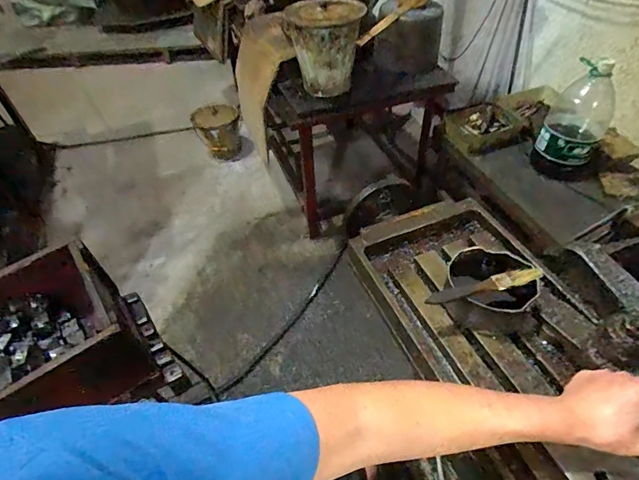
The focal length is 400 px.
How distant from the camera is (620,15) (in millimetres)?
1467

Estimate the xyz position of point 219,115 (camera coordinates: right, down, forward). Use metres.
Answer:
(-0.523, -0.656, 2.113)

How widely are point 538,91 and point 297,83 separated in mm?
1076

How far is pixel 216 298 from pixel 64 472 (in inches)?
60.39

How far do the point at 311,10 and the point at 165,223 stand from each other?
1.368 meters

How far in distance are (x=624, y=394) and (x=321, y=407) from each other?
11.35 inches

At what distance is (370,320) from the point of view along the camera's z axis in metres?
1.529

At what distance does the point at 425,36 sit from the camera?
4.686 ft

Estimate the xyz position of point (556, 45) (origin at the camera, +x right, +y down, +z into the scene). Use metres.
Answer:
(0.999, -0.820, 1.699)

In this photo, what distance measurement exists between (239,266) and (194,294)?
0.220 metres

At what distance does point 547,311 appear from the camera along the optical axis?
19.97 inches

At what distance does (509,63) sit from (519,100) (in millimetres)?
370

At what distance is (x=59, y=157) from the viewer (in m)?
2.212

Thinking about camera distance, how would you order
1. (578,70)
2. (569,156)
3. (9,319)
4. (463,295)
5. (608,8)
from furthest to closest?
1. (578,70)
2. (608,8)
3. (569,156)
4. (9,319)
5. (463,295)

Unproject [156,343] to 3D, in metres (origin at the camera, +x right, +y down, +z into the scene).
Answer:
(-0.303, 0.192, 0.750)

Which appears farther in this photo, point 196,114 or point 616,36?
point 196,114

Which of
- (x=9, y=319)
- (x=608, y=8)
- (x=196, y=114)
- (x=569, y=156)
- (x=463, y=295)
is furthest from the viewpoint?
(x=196, y=114)

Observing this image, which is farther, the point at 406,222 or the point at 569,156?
the point at 569,156

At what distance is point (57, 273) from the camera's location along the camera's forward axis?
0.711 metres

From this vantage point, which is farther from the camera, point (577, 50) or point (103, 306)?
point (577, 50)

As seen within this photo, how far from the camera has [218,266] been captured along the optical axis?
1.765 meters

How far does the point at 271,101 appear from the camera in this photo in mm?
2174

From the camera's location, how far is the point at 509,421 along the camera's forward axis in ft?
1.184
